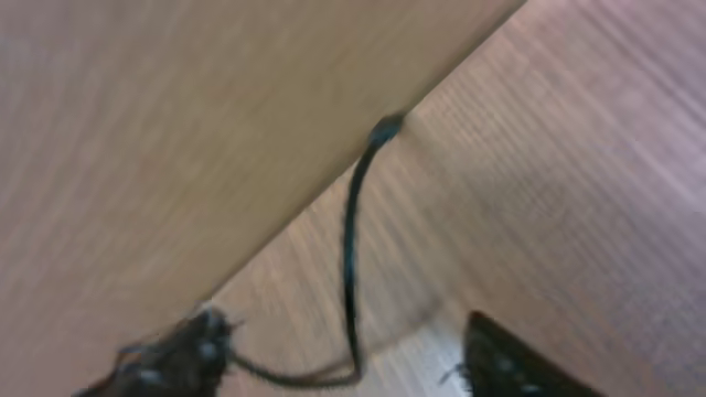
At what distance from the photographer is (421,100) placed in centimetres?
17.9

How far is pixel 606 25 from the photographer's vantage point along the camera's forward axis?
0.138 metres

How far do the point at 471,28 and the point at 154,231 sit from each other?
16.8 cm

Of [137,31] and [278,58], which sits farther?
[278,58]

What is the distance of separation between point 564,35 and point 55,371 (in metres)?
0.345

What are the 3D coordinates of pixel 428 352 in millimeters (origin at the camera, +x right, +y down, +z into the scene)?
(36, 71, 164)

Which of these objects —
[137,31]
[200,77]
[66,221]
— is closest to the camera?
[137,31]

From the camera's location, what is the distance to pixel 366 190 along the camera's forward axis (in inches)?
7.52

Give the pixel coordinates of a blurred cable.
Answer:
(353,221)

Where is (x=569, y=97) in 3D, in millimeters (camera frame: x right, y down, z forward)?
(88, -40, 142)

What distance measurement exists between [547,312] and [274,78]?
5.37 inches

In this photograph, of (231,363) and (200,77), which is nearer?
(200,77)

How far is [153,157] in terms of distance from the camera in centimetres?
13.0

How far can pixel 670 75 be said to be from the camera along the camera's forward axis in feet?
0.413

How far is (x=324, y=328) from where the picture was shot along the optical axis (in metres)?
0.197

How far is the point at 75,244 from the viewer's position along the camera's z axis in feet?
0.480

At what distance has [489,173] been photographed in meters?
0.157

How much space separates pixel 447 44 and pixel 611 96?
6.6cm
